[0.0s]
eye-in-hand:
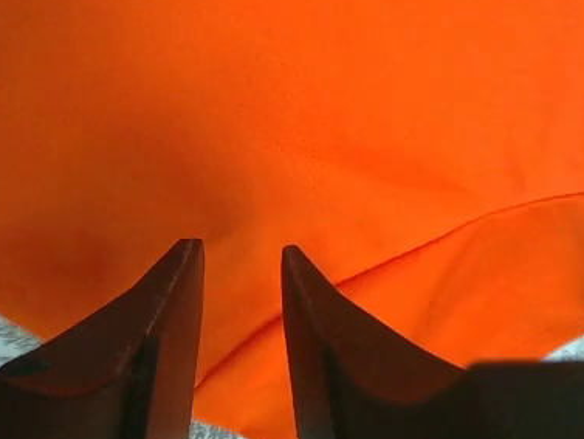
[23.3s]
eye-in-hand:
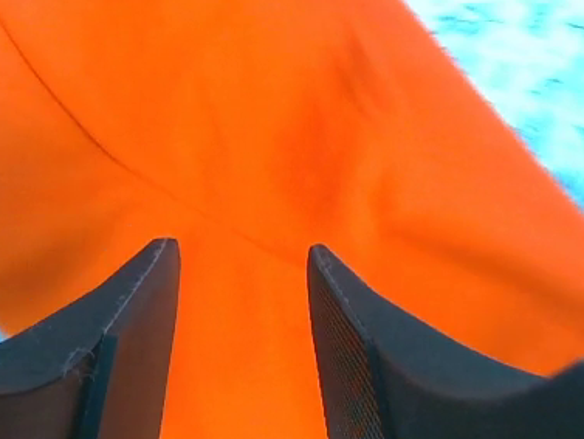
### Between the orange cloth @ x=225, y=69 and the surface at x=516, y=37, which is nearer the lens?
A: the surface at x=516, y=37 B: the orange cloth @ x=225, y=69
B

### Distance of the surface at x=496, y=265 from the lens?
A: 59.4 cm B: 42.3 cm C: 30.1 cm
C

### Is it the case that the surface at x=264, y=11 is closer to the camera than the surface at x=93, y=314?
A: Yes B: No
B

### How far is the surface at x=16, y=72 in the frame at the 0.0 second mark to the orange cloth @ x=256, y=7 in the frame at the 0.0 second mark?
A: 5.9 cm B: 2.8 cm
A

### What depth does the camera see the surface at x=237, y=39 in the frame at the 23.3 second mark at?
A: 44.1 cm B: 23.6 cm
B

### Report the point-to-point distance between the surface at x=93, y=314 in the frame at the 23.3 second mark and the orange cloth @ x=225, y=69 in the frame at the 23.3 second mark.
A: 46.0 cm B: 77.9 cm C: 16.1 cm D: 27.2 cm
C

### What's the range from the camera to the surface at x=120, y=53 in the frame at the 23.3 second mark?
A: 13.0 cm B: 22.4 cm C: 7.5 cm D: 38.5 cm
B

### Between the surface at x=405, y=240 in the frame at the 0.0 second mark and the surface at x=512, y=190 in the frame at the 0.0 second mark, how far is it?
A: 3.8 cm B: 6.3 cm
A

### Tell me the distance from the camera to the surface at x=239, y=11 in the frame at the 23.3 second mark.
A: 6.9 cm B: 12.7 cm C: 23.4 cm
C

